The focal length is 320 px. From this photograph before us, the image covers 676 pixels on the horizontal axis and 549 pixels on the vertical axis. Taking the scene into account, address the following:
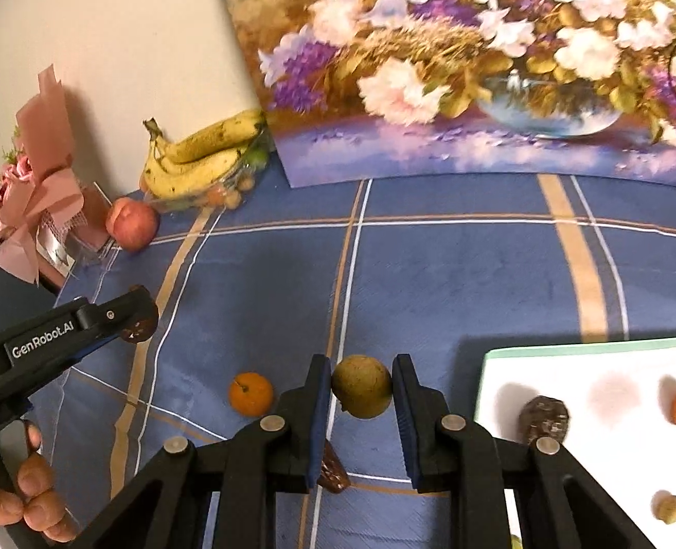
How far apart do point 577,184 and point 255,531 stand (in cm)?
37.8

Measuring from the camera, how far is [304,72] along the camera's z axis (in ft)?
0.895

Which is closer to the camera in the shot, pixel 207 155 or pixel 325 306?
pixel 325 306

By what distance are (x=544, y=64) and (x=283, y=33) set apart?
0.254 meters

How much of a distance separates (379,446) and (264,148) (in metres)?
0.382

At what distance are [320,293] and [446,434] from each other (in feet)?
0.710

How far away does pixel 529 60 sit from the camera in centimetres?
20.4

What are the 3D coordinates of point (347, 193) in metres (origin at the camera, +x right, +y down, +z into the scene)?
(0.010, -0.090, 0.344)

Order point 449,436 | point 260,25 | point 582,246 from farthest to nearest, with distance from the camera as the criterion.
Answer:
1. point 260,25
2. point 582,246
3. point 449,436

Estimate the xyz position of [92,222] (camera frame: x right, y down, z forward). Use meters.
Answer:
(-0.435, -0.093, 0.428)

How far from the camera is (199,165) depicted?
1.201 ft

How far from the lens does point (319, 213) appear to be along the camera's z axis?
1.106ft

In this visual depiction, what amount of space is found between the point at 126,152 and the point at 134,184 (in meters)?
0.080

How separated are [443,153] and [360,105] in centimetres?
9.9

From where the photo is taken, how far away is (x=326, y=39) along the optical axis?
243 mm

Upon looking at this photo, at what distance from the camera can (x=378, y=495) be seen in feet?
0.578

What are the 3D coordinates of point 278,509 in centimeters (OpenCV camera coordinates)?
(-4.8, 17.5, 18.6)

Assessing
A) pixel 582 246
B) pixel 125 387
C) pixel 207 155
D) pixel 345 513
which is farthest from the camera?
pixel 207 155

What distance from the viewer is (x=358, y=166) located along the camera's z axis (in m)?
0.340

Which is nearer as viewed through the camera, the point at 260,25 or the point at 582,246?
the point at 582,246

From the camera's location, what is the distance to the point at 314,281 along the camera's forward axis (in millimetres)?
287

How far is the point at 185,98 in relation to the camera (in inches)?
14.87

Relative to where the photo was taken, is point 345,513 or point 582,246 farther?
point 582,246
